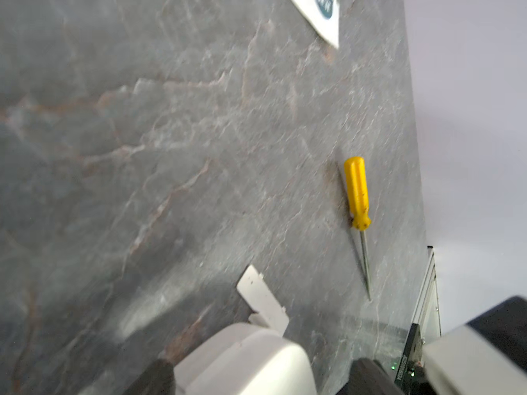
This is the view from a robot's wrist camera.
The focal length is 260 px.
* **gripper translation to the screwdriver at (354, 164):** 9 centimetres to the right, 3 centimetres up, 17 centimetres forward
